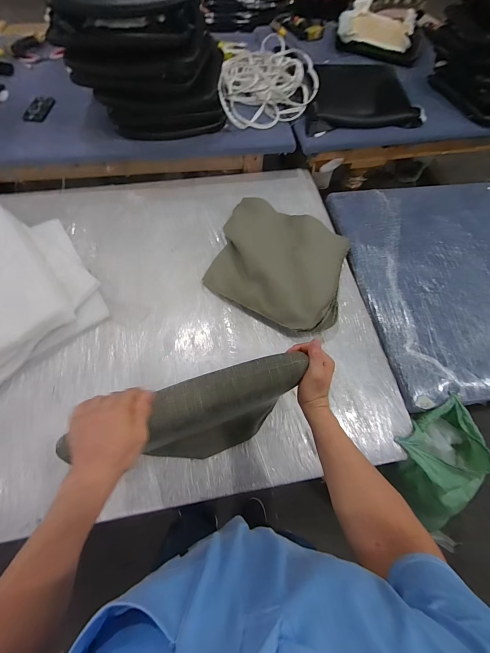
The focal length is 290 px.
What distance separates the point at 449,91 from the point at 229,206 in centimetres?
117.9

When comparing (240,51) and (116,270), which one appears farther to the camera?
(240,51)

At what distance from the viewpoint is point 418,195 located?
1192 mm

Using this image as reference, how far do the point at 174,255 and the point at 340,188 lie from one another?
3.151 feet

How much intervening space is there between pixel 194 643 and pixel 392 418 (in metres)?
0.772

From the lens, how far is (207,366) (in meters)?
0.882

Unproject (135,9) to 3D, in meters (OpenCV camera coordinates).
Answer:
(-0.322, -0.930, 0.848)

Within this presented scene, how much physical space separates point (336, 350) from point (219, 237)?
0.598 metres

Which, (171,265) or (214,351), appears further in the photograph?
(171,265)

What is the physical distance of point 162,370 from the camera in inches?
34.20

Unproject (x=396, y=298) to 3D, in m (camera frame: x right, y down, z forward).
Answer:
(0.512, -0.094, 0.976)

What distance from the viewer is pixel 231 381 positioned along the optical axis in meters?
0.460

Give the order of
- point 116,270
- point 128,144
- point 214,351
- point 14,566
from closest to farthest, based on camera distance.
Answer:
point 14,566 → point 214,351 → point 116,270 → point 128,144

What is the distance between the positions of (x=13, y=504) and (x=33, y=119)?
1388 millimetres

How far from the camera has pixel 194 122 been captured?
111.6cm

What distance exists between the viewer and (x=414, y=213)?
115.2cm

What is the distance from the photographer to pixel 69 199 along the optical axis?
3.840 feet

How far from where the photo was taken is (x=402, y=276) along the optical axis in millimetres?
1030

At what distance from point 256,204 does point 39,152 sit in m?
0.981

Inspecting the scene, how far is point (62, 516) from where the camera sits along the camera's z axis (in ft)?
1.150

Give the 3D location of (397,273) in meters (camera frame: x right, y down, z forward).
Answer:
(0.544, -0.190, 1.034)

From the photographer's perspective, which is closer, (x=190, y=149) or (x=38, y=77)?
(x=190, y=149)

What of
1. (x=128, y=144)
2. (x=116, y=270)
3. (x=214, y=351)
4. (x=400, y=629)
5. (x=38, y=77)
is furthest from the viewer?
(x=38, y=77)
